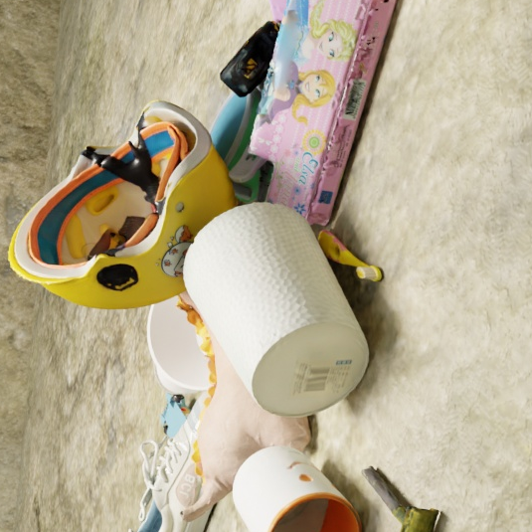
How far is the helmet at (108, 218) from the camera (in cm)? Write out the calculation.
Opposite edges: (206, 127), (55, 294)
True size ≈ 23.3 cm
Size in pixels = √((206 − 55)² + (294 − 127)²) = 225 px
Focal length ≈ 910 px
Distance from the camera = focal length × true size ÷ size in pixels = 910 × 23.3 ÷ 225 = 94.2 cm
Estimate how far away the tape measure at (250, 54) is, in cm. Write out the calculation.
Opposite edges: (279, 23), (226, 86)
True size ≈ 8.4 cm
Size in pixels = √((279 − 226)² + (86 − 23)²) = 82 px
Distance from the camera = focal length × true size ÷ size in pixels = 910 × 8.4 ÷ 82 = 93.2 cm
